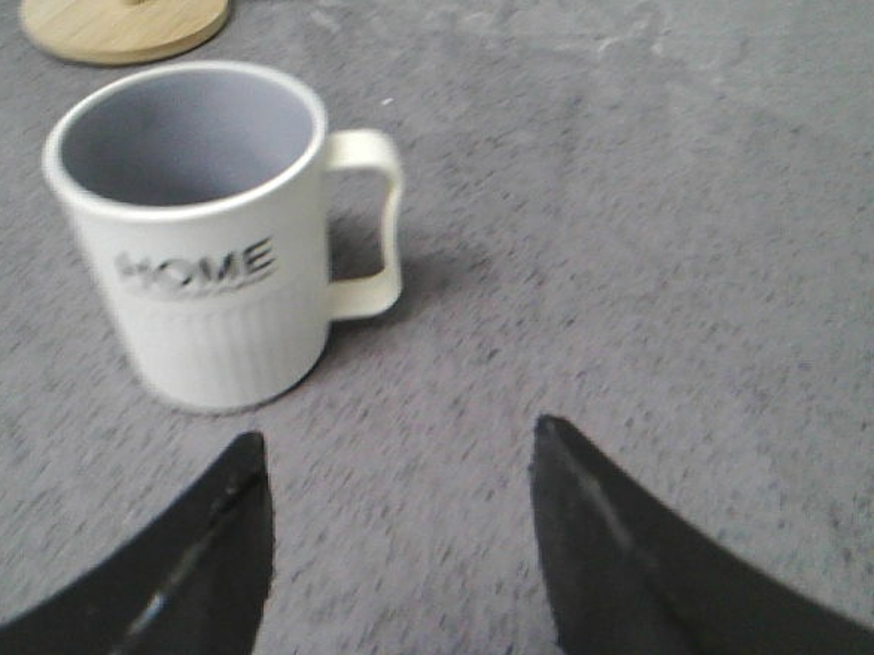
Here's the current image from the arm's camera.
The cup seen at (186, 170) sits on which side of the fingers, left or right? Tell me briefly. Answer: To grasp the cup seen at (186, 170), the jaws have to slide left.
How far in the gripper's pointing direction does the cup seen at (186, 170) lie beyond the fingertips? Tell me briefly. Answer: The gripper's remaining advance to be level with the cup seen at (186, 170) is 163 millimeters.
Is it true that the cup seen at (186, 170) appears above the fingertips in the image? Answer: Yes.
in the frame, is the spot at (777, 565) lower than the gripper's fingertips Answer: Yes.
